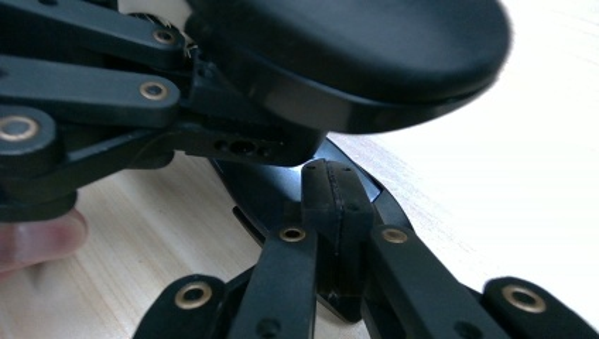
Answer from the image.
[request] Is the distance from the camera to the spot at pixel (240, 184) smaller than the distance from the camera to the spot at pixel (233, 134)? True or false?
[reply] false
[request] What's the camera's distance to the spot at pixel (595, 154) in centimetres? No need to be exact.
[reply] It's roughly 14 centimeters from the lens.
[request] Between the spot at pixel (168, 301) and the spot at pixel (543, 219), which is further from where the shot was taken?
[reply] The farther one is the spot at pixel (543, 219).
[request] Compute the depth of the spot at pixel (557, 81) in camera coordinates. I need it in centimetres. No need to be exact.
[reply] 16 centimeters from the camera.
